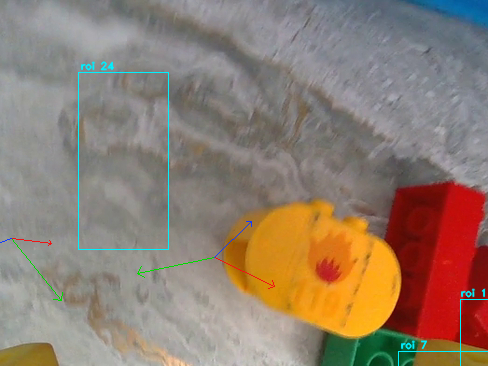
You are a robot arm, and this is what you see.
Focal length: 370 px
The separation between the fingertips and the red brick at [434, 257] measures ten centimetres.
